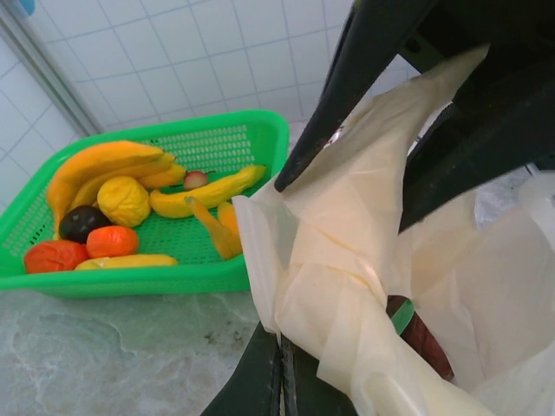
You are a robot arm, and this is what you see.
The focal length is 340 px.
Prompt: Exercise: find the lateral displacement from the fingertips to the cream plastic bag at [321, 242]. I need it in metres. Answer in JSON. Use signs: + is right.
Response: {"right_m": 0.011}

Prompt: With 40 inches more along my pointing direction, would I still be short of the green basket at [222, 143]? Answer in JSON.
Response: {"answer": false}

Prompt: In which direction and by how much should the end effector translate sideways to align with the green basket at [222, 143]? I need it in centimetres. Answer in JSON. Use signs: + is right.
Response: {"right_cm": -8.2}

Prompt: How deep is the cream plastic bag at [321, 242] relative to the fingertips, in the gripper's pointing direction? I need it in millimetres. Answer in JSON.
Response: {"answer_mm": 10}

